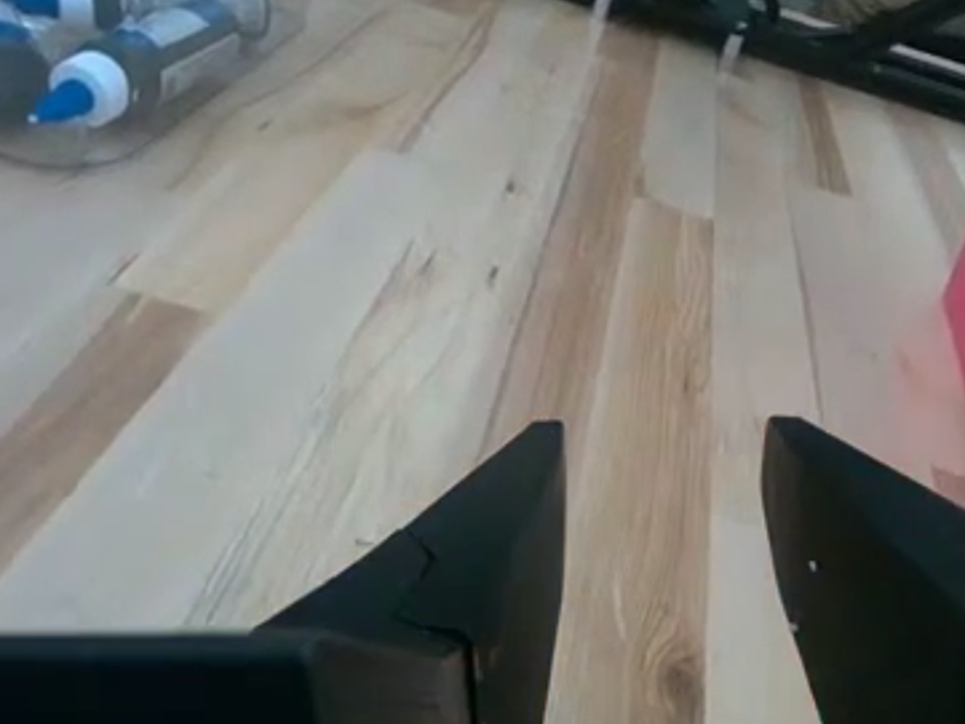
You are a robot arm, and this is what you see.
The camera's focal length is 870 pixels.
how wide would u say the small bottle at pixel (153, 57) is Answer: 35 millimetres.
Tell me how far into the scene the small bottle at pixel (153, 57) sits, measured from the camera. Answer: 363 millimetres.
